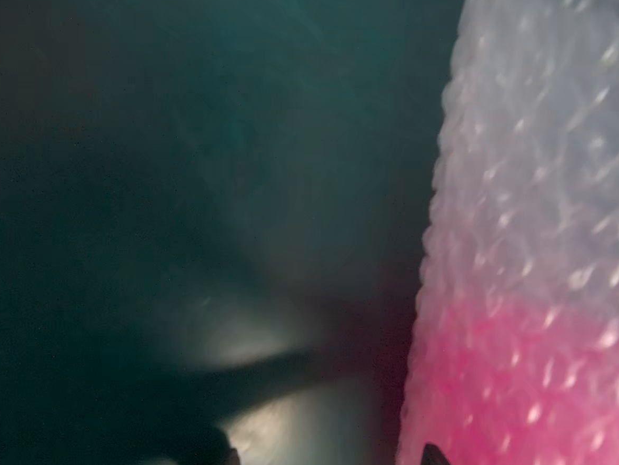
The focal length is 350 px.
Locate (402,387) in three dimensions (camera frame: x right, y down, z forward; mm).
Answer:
(34, 52, 124)

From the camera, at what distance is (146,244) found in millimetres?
77

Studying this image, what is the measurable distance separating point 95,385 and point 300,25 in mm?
87

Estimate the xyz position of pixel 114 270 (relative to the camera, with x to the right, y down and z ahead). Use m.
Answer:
(-0.039, 0.007, 0.075)

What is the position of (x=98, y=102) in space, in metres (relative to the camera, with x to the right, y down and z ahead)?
(-0.039, -0.023, 0.068)

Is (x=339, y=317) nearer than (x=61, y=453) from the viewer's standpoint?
No

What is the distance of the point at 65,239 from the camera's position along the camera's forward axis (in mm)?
69

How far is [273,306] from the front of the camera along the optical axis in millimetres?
94

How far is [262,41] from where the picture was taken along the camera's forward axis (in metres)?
0.081

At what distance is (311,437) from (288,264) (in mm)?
52

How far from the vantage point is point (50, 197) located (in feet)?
0.220

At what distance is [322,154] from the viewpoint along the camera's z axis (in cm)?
9.4

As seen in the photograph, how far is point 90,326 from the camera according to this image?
0.074 m

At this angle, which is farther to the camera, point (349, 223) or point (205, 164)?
point (349, 223)

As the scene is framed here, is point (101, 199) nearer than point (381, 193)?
Yes

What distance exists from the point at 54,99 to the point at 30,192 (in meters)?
0.016

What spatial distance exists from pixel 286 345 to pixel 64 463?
0.169 ft

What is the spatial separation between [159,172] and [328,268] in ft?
0.161

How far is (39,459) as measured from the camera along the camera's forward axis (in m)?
0.073

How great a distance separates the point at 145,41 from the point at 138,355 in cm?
6.0

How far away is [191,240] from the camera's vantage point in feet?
0.266
